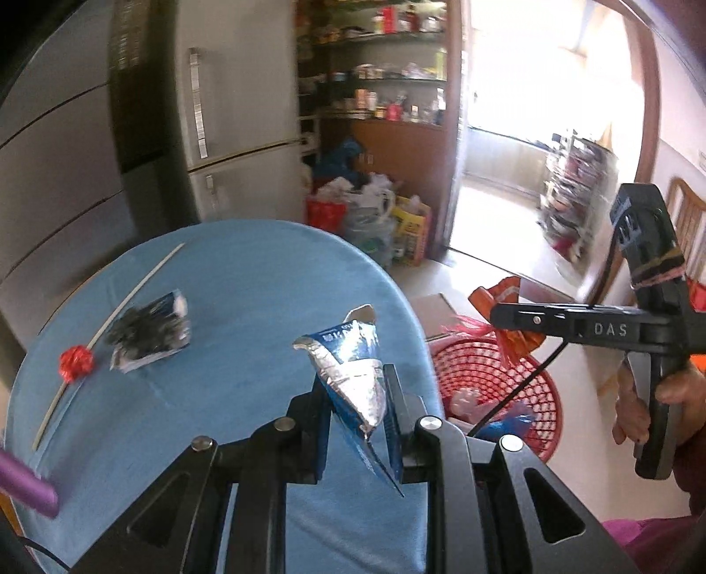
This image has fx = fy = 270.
The surface at (426, 87) and the surface at (298, 354): which is further from the camera? -> the surface at (426, 87)
Find the distance between the surface at (338, 495) and the camera. -> 0.195 meters
Okay, the surface at (321, 152) versus the blue-and-silver wrapper: which one's closer to the camera? -> the blue-and-silver wrapper
From the camera, how far is the crumpled dark wrapper? -> 0.261 meters
